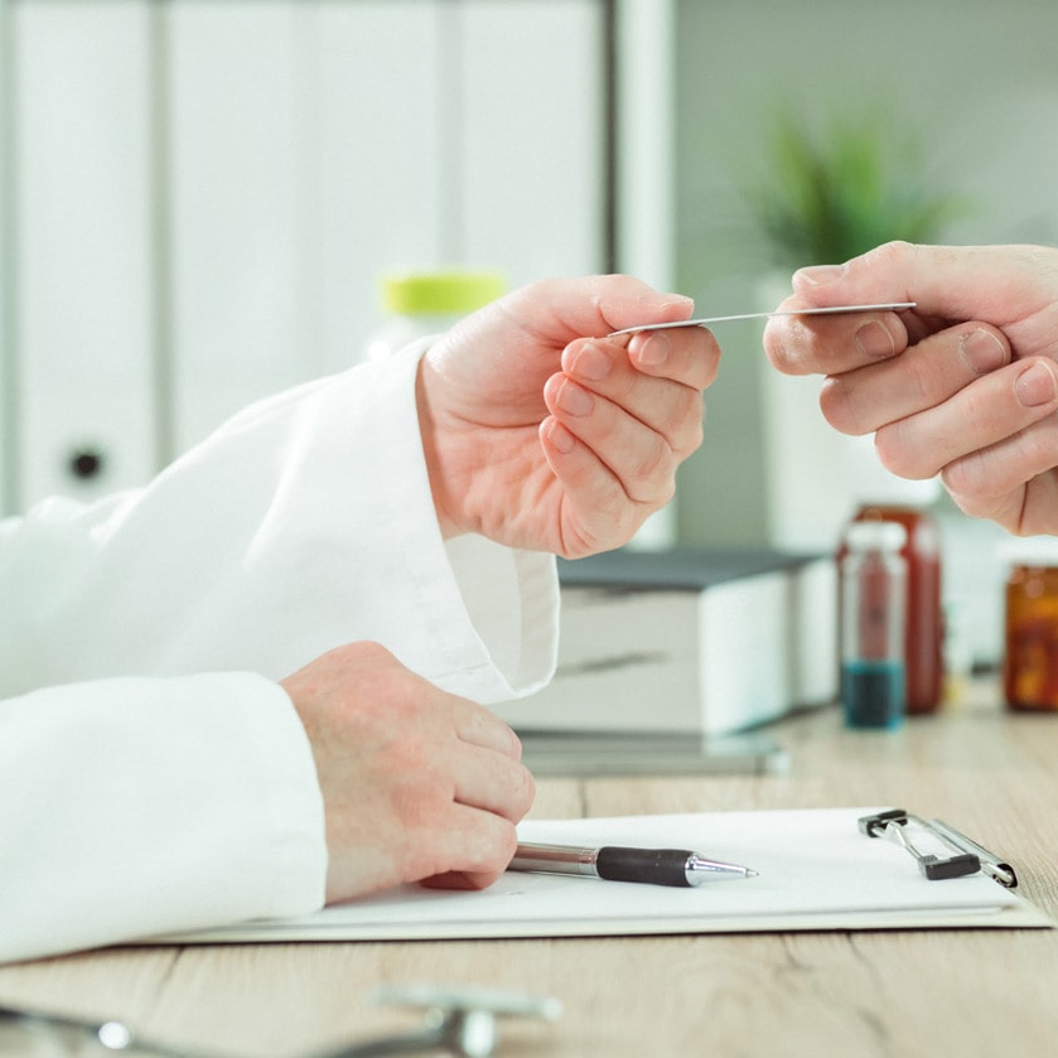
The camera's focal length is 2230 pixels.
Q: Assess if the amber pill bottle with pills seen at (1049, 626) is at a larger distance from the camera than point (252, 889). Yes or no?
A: Yes
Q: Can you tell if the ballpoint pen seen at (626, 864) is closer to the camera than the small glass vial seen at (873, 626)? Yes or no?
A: Yes
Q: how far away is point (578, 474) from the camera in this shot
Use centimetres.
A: 81.3 cm
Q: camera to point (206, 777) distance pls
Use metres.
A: 0.635 m
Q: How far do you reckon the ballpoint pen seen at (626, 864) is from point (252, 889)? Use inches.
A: 4.5 in
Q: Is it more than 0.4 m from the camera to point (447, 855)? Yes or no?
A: Yes
